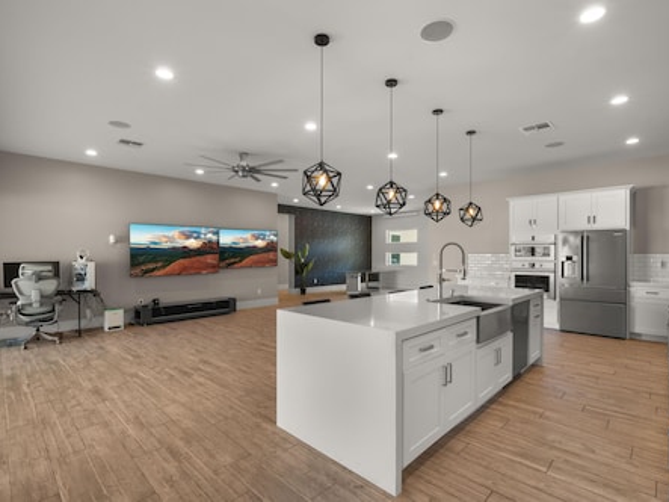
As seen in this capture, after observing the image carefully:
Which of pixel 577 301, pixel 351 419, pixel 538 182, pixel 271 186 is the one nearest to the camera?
pixel 351 419

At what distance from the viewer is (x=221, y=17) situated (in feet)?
7.80

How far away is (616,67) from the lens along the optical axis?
9.55 ft

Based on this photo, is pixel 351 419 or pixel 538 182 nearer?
pixel 351 419

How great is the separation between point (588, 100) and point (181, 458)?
465cm

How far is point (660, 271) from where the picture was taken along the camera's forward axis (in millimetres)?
5510

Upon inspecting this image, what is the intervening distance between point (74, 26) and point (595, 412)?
15.9ft

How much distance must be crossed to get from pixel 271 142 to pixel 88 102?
2070 millimetres

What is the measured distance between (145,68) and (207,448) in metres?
2.99

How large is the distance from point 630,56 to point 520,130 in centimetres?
165

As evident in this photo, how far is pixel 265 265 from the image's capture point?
855 centimetres

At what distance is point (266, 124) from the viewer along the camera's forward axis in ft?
14.0

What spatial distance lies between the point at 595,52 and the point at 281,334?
3153 millimetres

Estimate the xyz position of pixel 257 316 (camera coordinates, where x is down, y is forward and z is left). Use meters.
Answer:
(1.32, 7.24, 1.55)

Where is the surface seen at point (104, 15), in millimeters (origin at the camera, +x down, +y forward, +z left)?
(-1537, 2362, 1503)

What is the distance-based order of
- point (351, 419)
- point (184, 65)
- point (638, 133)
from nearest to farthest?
point (351, 419) < point (184, 65) < point (638, 133)

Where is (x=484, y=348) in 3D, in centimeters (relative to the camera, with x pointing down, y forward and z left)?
(76, 281, -117)

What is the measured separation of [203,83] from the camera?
328 cm

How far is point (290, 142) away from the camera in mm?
4929

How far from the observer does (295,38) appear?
2.59 meters

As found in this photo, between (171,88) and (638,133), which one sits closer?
(171,88)

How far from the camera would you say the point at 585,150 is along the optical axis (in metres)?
5.21

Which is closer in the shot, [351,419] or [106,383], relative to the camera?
[351,419]
